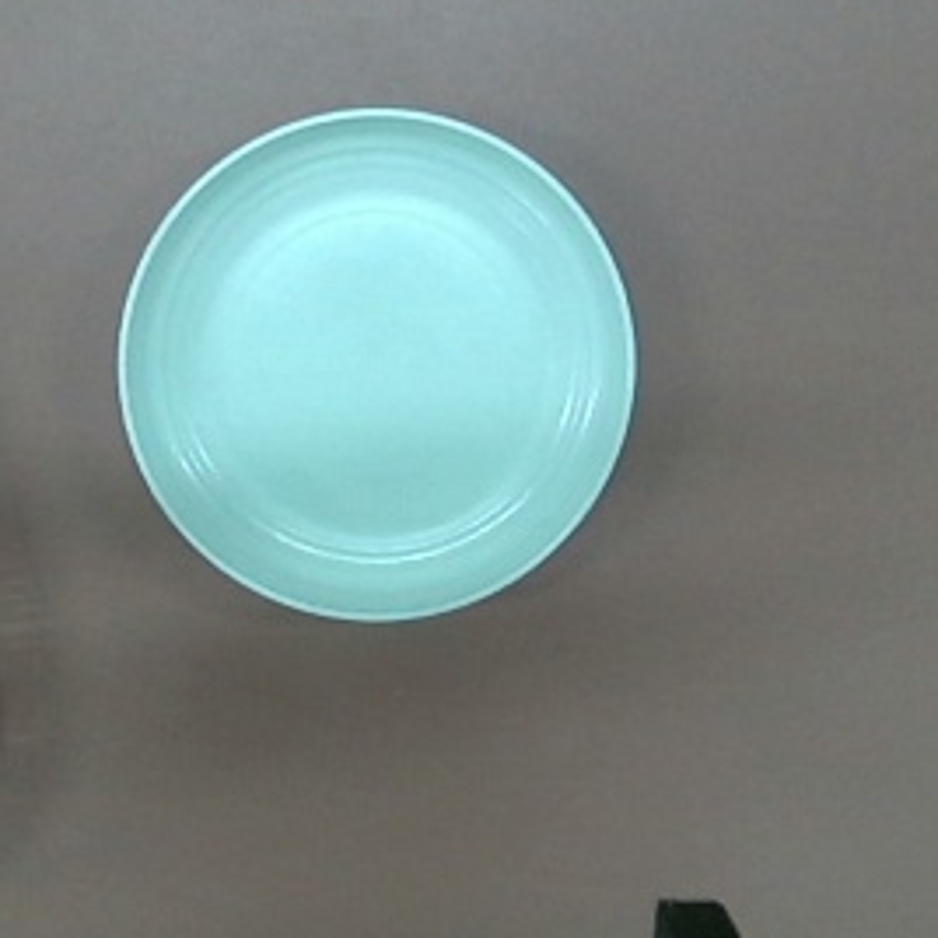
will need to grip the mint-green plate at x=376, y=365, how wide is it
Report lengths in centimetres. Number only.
19.6
